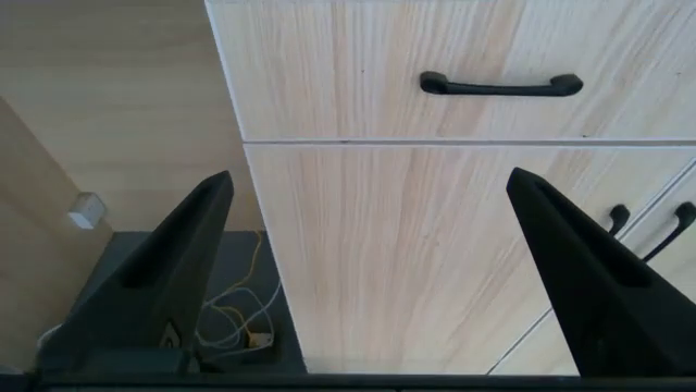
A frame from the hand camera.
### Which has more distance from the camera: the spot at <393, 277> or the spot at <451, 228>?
The spot at <393, 277>.

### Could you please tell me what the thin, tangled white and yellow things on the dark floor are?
Cables

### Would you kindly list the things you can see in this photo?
Wooden cabinet, drawer, black handles, cables, gripper fingers

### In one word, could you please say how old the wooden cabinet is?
Unknown

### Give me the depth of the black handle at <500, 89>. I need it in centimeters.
30.5 centimeters.

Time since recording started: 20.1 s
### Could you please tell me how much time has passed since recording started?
20.1 s

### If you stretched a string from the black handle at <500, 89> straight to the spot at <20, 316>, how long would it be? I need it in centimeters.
124.8 centimeters.

